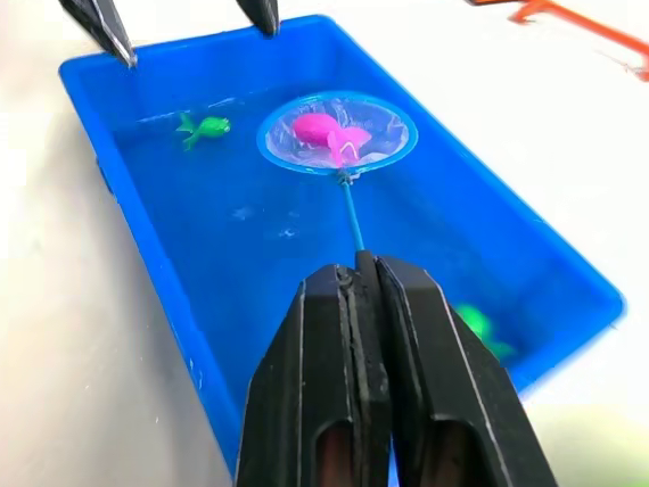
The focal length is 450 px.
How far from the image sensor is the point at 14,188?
29.4 centimetres

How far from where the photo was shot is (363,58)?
312 millimetres

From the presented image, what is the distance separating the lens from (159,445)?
211 mm

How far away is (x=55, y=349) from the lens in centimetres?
23.5

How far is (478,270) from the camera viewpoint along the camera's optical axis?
0.26 metres

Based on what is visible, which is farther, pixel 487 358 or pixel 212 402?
pixel 212 402

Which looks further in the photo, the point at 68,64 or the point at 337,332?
the point at 68,64

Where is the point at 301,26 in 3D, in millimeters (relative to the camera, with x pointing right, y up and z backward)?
(-17, 162, -330)

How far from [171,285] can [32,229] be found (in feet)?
0.46

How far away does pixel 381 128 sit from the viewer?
0.21m

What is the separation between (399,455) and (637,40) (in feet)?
2.13

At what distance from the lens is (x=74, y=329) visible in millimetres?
242

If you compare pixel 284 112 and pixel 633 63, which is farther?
pixel 633 63

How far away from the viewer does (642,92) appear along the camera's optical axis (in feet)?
1.53

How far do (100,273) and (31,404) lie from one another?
0.08 m

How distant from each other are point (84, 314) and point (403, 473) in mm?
233

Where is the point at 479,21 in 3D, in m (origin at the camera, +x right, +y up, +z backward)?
(0.191, 0.273, -0.533)

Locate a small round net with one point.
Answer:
(336,134)
